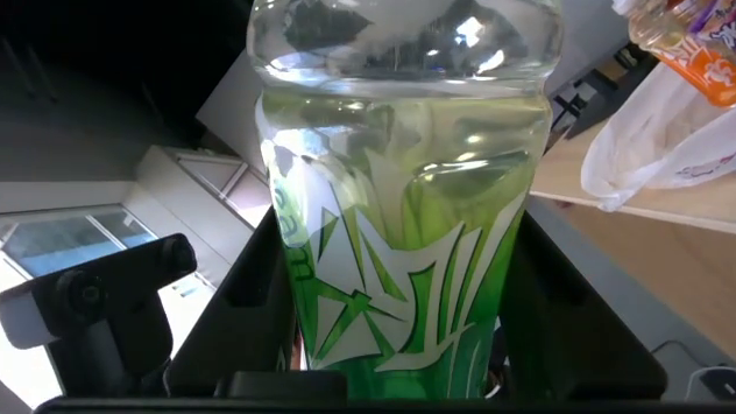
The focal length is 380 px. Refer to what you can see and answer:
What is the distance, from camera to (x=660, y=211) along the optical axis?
50.7 centimetres

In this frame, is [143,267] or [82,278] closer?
[82,278]

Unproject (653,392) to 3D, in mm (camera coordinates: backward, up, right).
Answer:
(-64, -31, 48)

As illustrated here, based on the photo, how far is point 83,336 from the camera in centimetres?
17.2

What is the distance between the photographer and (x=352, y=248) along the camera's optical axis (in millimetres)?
79

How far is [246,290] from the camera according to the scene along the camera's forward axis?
0.279 ft

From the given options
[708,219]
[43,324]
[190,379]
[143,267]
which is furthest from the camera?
[708,219]

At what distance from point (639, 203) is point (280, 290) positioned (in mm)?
634

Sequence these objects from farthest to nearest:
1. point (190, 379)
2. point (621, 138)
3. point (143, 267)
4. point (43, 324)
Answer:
point (621, 138) → point (143, 267) → point (43, 324) → point (190, 379)

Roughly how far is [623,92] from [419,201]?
1101mm

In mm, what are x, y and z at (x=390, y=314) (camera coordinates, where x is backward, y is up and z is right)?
(-83, -24, 5)

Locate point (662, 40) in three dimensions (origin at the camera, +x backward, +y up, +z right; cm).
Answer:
(-50.4, 22.1, 38.9)

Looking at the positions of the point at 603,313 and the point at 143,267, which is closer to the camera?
the point at 603,313

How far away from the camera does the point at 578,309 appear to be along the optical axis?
7.8 centimetres

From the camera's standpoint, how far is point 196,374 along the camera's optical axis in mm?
65

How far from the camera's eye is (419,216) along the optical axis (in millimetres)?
75

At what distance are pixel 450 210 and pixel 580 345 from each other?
35 millimetres

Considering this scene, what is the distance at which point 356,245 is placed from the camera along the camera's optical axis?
0.079 m

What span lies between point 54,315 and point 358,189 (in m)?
0.160

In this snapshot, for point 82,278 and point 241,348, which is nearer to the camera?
point 241,348

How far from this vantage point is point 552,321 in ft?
0.249
